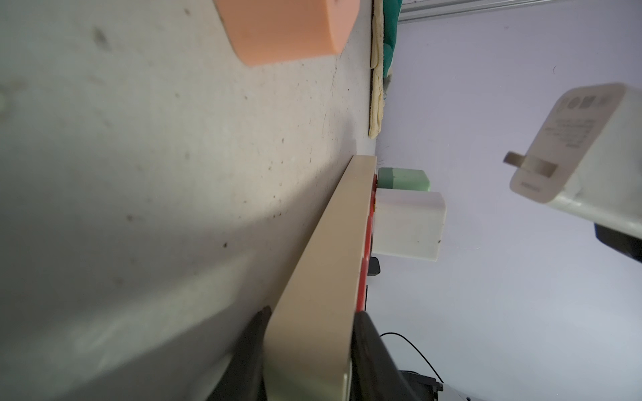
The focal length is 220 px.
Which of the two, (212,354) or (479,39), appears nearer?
(212,354)

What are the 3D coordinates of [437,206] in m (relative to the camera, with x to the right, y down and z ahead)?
(0.103, 0.006, 0.190)

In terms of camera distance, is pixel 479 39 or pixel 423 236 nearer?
pixel 423 236

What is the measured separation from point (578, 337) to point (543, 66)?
0.628 m

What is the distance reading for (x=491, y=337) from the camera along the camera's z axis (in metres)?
0.617

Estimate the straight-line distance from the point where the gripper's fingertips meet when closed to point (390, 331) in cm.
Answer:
73.7

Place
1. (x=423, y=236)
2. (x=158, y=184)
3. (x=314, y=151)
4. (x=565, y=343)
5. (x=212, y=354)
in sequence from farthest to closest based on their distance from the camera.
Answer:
(x=565, y=343) > (x=423, y=236) > (x=314, y=151) > (x=212, y=354) > (x=158, y=184)

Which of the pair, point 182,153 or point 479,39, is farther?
point 479,39

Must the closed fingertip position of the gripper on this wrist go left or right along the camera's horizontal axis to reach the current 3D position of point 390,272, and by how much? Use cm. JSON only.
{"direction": "right", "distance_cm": 23.0}

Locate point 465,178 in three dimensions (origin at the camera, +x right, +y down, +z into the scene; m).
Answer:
(0.409, -0.050, 0.617)

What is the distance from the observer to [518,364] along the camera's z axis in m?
0.599

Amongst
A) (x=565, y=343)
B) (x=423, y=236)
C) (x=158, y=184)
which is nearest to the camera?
(x=158, y=184)

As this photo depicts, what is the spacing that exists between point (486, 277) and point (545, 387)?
11.45 inches

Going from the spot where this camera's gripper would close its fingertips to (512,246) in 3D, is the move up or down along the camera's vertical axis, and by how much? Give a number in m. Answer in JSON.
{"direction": "down", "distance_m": 0.069}

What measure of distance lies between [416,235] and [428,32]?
2.206ft

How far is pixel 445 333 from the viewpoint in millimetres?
653

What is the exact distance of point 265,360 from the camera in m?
0.072

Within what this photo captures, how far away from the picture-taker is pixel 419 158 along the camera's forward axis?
2.137 ft

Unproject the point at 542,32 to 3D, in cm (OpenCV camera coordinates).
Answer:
(55.1, -37.7, 54.6)

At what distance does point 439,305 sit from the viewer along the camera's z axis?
0.653 m

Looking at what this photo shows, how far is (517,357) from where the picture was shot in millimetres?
599

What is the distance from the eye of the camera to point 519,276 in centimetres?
58.7

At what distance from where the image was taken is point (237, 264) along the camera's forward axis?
0.072m

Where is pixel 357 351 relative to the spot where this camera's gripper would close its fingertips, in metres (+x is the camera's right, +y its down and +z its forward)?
(0.014, -0.004, -0.022)

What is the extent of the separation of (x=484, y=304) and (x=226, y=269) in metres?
0.778

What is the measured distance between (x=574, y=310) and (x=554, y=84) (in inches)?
20.46
